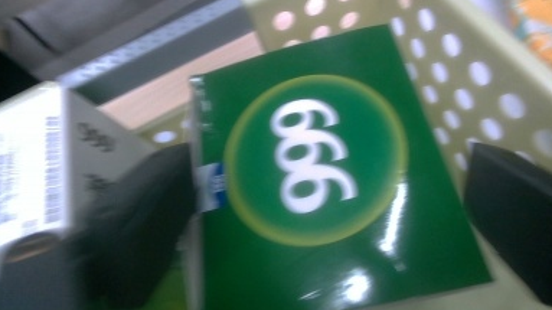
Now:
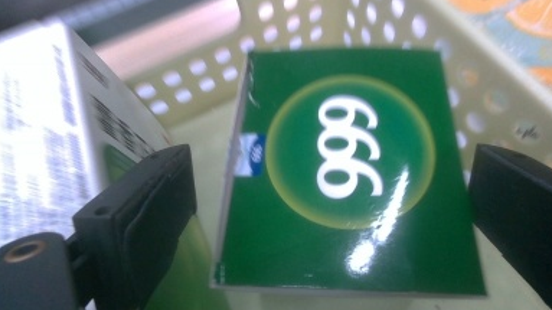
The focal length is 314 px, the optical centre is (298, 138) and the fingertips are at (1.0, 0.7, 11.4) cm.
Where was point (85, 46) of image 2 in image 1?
[82, 104]
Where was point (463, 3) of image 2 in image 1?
[545, 12]
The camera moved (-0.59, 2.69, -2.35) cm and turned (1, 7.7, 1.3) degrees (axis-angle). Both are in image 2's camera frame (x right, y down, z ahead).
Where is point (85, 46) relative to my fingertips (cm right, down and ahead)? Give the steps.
Match in image 1: (82, 104)
Lens distortion: small
Without the rotation = (82, 104) rotated by (-1, -7.7, -1.3) degrees = (13, 112)
Shift in x = 13 - 85 = -72 px
Pixels from centre = 13 - 298 = -285 px
Depth = (focal length * move right - pixels from centre * move ahead) / shift = (314 * (-0.59) - (-285) * (-2.35)) / (-72) = (-185.26 - 669.75) / (-72) = -855.01 / (-72) = 11.9 cm
Right of the camera = (x - centre x) * depth / focal length = (85 - 298) * 11.9 / 314 = -8.1 cm
Down from the camera = (y - centre y) * depth / focal length = (46 - 138) * 11.9 / 314 = -3.5 cm
From the fingertips = (right, down, depth) - fingertips = (-8.1, -3.5, 11.9) - (1.0, 0.7, 11.4) = (-9.1, -4.2, 0.5) cm
Would closing now pinch that exact spot? no
